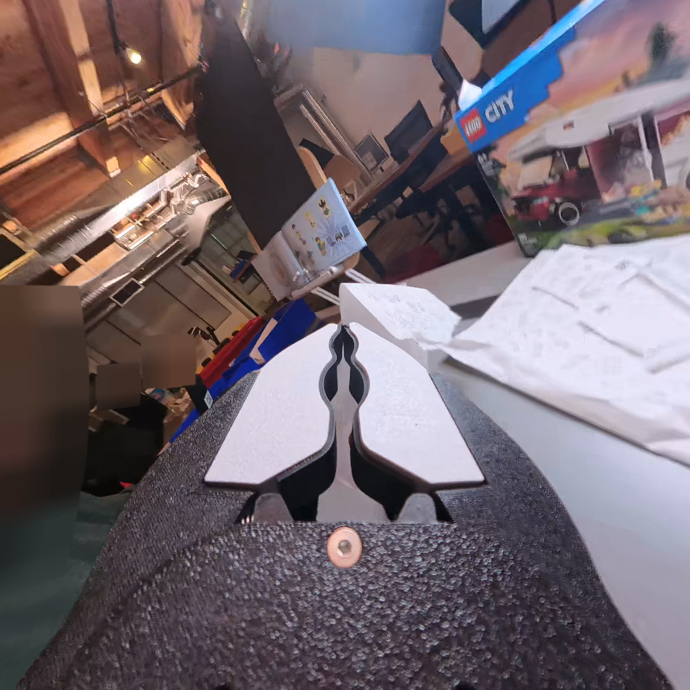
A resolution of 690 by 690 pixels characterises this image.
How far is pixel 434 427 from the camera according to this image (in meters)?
0.077

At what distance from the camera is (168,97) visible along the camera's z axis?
11.717ft

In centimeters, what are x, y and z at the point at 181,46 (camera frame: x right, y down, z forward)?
(-173.0, -315.7, 306.6)

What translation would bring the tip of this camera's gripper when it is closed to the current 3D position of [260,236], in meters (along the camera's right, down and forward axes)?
(-0.211, -0.264, 0.580)

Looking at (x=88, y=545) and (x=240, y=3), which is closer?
(x=88, y=545)

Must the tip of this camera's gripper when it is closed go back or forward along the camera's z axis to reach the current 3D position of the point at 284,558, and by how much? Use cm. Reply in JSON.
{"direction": "back", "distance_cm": 9.6}

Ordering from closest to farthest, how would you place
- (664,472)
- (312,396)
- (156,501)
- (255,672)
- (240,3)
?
1. (255,672)
2. (156,501)
3. (312,396)
4. (664,472)
5. (240,3)

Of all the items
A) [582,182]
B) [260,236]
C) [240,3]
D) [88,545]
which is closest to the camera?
[582,182]

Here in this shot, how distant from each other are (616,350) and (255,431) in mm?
308

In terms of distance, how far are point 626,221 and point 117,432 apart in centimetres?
195.9

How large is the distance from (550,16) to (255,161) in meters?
1.311

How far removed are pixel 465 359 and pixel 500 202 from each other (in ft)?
0.732

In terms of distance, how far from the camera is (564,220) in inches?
13.38

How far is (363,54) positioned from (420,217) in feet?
7.643

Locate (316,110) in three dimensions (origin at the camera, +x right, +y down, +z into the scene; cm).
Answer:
(-47.6, -386.7, 476.7)

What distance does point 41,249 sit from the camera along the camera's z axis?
293.8cm

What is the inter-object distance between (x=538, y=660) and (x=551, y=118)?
39.1 centimetres

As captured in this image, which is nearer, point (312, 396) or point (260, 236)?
point (312, 396)

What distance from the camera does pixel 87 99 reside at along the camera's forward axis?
8.533 feet

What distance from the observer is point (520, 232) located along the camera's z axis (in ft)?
1.321

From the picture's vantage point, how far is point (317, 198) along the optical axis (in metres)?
0.529

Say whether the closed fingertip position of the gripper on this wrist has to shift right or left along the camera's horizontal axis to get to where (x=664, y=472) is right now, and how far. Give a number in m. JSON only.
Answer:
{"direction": "right", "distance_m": 0.204}

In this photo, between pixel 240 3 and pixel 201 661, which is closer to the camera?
pixel 201 661

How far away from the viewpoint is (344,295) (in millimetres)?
245

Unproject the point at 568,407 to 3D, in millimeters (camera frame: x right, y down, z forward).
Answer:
(184, 52, 238)

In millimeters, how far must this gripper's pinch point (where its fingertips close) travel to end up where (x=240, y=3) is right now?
4551
